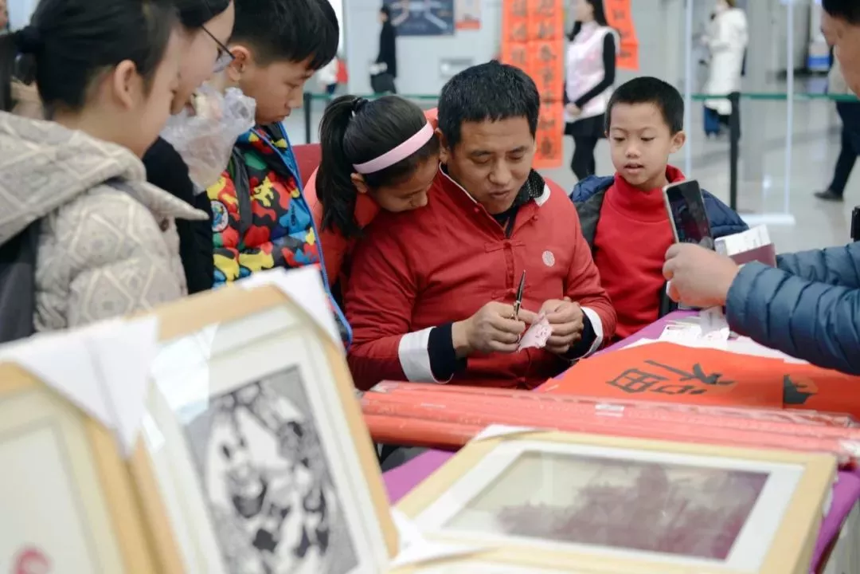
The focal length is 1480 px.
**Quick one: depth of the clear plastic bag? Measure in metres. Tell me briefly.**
Around 2.30 m.

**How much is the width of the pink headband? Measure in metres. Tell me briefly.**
Something like 0.02 m.

